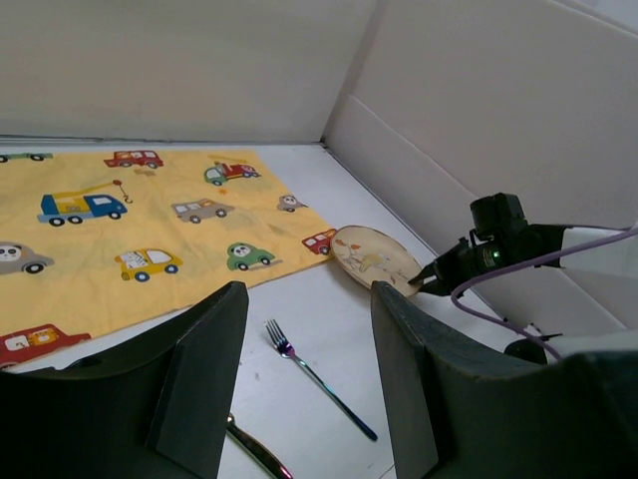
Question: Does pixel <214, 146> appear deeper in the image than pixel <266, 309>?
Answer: Yes.

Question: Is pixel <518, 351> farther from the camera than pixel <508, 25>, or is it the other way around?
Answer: pixel <508, 25>

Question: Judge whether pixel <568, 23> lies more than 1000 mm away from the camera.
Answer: No.

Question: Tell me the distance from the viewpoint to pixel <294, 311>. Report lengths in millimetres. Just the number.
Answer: 601

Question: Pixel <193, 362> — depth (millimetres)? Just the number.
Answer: 89

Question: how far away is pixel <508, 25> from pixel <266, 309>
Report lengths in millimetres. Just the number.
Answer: 720

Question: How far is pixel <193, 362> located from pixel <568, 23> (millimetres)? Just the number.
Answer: 877

